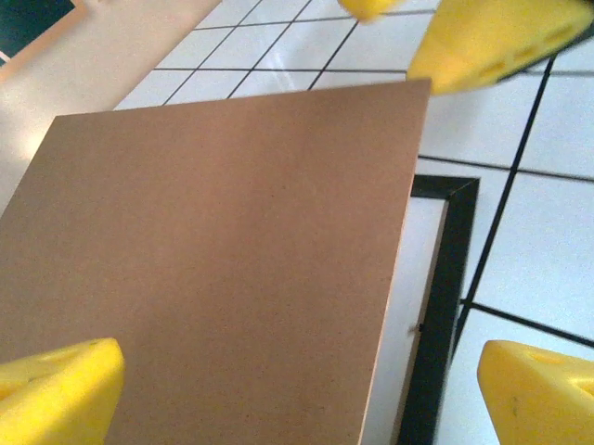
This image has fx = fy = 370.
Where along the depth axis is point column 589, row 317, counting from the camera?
175 millimetres
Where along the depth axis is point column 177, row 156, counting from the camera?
204 millimetres
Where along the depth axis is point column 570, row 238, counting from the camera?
199 millimetres
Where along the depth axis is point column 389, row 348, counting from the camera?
200 millimetres
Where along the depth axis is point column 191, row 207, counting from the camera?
182 millimetres
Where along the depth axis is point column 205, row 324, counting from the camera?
150 millimetres
